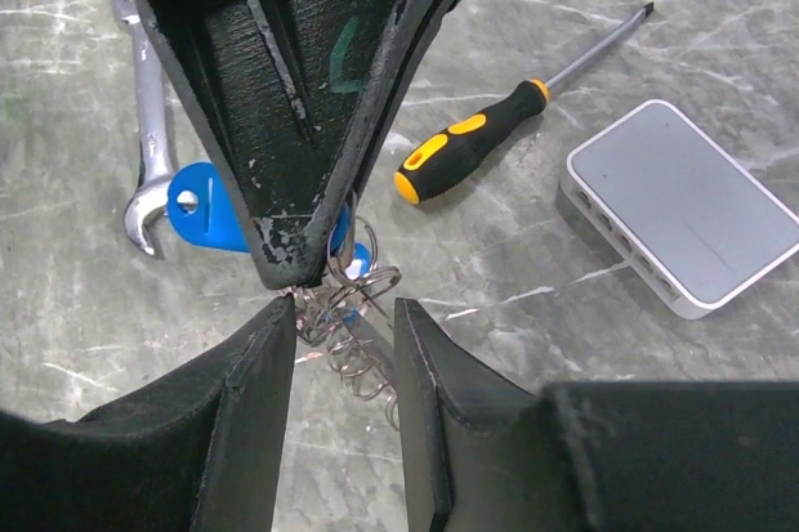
**Question:** Does the left side of the frame lie nearer to the wrench located at (146, 205) than the right side does?
Options: no | yes
**Answer:** yes

**Question:** To carry something from the wrench located at (146, 205) over to the screwdriver located at (434, 169), which direction in the camera image does the arm travel, left or right?
Options: right | left
**Answer:** right

**Question:** Scanning the gripper right-to-left across the camera view, does it line up with the screwdriver located at (434, 169) before or after crossing where it is now?
Options: before | after
**Answer:** before

